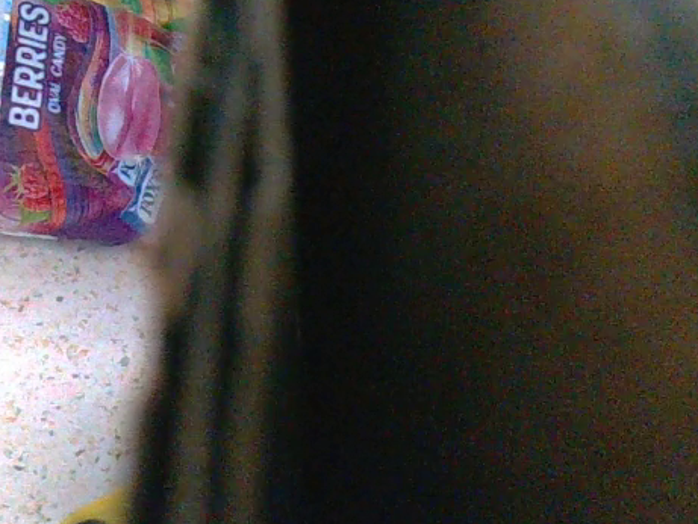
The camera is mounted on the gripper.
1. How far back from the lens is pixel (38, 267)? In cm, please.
24.0
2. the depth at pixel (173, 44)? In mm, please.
284
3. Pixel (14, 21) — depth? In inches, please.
8.5
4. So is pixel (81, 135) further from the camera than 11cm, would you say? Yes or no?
Yes
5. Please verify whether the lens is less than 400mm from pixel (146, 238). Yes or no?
Yes
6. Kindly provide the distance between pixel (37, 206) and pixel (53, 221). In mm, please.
10
